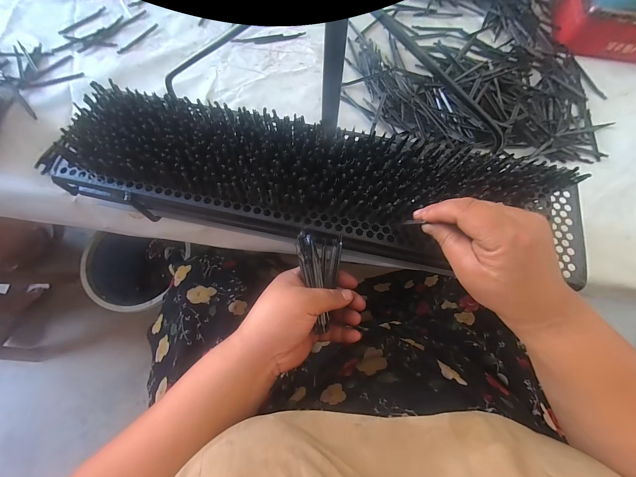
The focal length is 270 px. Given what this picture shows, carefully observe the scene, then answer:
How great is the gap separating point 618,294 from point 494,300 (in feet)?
1.168

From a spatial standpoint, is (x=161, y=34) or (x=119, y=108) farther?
(x=161, y=34)

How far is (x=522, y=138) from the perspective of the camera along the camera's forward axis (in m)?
0.428

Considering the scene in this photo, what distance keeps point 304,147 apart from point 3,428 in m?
1.137

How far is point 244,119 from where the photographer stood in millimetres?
308

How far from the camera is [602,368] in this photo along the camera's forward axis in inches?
7.89

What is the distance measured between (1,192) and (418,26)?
772mm

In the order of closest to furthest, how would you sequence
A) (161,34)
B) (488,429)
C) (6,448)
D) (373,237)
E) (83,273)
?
(488,429)
(373,237)
(161,34)
(83,273)
(6,448)

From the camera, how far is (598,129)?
0.446 metres

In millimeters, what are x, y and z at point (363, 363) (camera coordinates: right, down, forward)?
(53, 145, 311)

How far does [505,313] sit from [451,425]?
9.9cm

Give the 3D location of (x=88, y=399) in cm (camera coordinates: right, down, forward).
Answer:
(-68.5, 48.1, 80.1)

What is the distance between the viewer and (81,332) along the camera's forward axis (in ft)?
2.770

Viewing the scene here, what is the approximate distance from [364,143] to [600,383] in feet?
0.930

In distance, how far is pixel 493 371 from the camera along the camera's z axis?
37.2 cm

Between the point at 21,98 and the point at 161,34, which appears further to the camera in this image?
the point at 161,34

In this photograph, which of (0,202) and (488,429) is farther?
(0,202)

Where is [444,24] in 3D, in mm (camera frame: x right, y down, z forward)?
(242, -409, 512)

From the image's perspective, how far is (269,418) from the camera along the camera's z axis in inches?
8.16

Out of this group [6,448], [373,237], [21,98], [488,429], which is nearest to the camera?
[488,429]

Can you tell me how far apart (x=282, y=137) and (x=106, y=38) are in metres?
0.465

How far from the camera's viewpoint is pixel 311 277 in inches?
11.30

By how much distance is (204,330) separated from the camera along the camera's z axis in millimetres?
388
